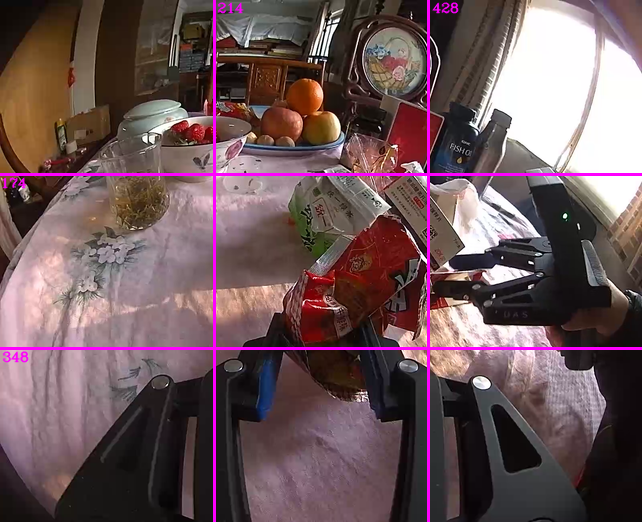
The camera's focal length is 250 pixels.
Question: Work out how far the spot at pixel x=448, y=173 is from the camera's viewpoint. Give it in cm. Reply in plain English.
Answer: That's 40.4 cm.

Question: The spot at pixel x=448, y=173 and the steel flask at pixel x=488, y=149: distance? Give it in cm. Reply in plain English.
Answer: I get 11.4 cm.

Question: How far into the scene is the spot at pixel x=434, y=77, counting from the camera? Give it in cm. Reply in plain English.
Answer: Its depth is about 47.6 cm.

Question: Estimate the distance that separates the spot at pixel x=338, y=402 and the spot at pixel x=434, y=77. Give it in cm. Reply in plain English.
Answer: I get 72.0 cm.

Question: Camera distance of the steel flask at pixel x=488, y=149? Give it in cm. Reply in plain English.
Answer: About 37.7 cm from the camera.

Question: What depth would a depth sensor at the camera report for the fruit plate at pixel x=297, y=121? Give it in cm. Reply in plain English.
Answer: The depth is 39.0 cm.

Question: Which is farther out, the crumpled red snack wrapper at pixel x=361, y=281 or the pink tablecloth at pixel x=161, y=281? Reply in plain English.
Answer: The pink tablecloth is farther.

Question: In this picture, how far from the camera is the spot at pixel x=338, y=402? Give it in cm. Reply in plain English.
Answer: About 13.5 cm.

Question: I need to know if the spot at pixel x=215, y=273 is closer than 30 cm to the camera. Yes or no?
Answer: Yes.

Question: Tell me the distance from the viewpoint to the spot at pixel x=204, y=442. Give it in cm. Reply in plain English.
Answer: Roughly 4.3 cm.

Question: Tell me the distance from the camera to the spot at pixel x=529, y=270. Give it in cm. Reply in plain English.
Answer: About 18.2 cm from the camera.

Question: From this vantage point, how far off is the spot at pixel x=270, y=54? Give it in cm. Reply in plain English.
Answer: That's 343.4 cm.

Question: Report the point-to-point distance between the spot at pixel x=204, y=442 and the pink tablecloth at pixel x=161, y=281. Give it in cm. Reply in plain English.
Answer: That's roughly 16.3 cm.

